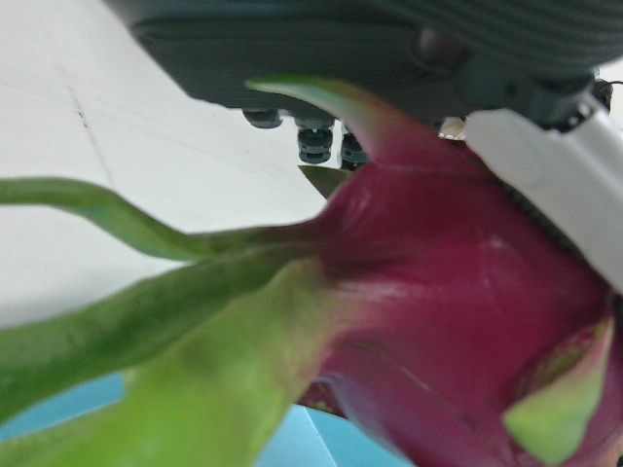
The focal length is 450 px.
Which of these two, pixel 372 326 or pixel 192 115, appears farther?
pixel 192 115

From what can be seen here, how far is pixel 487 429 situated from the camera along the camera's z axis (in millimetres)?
94

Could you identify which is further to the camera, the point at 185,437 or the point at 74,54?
the point at 74,54

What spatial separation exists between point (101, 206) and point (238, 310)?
6.4cm

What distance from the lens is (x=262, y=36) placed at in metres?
0.08

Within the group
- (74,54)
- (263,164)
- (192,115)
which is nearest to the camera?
(74,54)

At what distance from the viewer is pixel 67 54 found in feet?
1.55

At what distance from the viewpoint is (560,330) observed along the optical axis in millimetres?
93

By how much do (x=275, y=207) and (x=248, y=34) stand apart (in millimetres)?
568

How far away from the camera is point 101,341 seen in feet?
0.32

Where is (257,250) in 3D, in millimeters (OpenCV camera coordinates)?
(-14, 5, 114)

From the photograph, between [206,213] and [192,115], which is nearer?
[206,213]

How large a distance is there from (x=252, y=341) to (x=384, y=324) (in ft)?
0.09

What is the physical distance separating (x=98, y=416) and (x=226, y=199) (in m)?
0.48

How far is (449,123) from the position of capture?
106 mm

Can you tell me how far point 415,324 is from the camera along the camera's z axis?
0.10m

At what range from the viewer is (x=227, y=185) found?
57.5 cm

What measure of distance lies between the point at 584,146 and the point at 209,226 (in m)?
0.44

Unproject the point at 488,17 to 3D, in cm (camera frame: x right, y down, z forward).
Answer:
(2.5, -3.0, 6.4)

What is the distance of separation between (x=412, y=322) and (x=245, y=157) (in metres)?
0.61

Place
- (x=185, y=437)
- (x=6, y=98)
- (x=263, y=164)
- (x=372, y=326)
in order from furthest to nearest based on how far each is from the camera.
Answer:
(x=263, y=164)
(x=6, y=98)
(x=372, y=326)
(x=185, y=437)

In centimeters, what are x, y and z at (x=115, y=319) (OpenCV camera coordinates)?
(-4.4, 2.0, 10.0)

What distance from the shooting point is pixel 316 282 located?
10.0 cm
